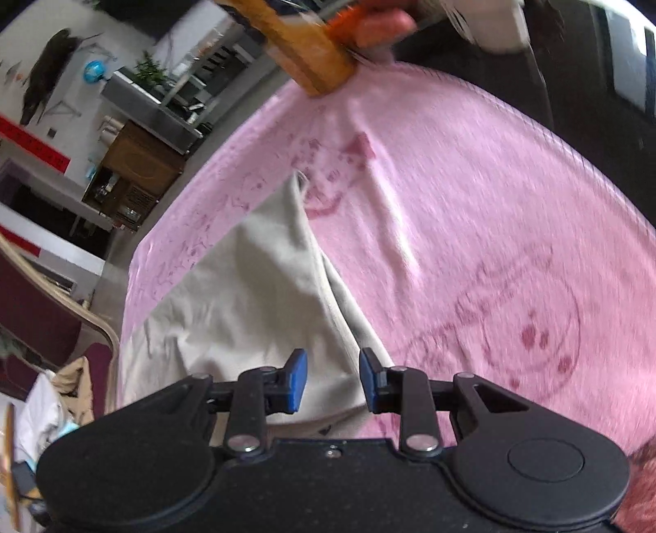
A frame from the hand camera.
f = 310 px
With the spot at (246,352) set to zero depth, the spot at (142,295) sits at twenty-six centimetres.
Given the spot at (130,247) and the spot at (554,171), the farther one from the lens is the spot at (130,247).
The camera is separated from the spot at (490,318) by sixteen centimetres.
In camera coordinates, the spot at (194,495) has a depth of four centimetres.
